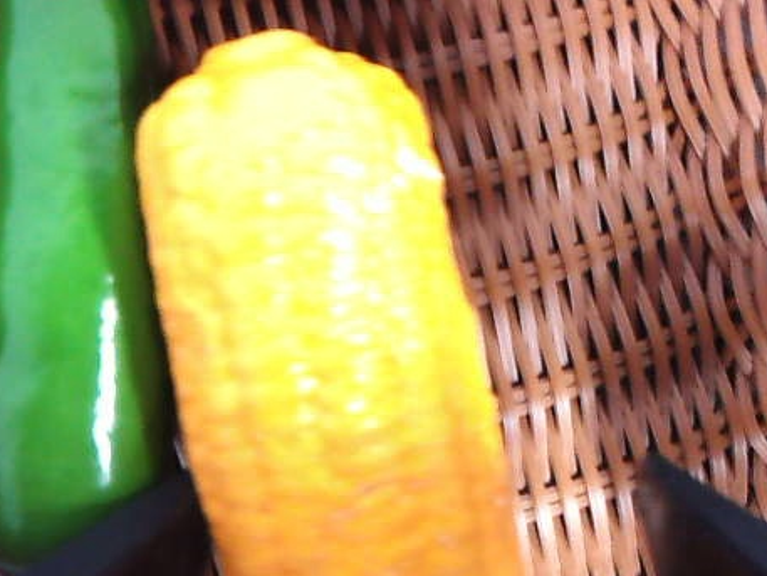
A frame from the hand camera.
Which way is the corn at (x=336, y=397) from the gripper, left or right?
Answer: Left.
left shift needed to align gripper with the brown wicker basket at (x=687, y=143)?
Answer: no
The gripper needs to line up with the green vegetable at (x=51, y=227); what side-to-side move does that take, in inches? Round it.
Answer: 2in left or so.
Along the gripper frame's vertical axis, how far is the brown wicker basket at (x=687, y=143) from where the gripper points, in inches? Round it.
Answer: You'd move 2in up.
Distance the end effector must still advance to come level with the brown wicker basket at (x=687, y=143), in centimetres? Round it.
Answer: 5cm ahead.
